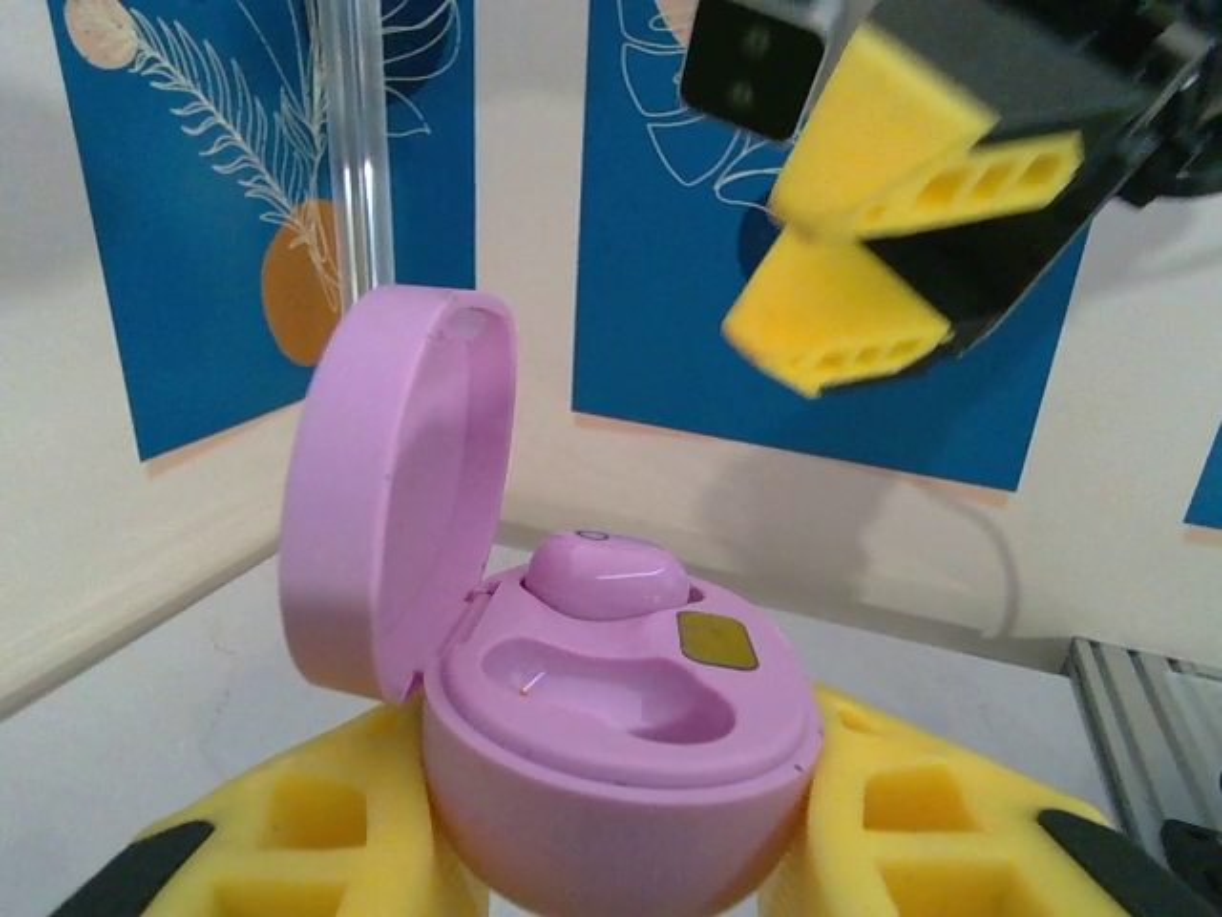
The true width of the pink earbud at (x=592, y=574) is 1.0 centimeters.
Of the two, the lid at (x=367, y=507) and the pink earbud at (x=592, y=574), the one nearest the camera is the lid.
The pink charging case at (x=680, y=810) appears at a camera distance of 5.9 centimeters.
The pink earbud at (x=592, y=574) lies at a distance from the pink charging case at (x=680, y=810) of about 3.4 centimeters.
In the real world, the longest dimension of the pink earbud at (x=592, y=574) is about 2.0 centimeters.
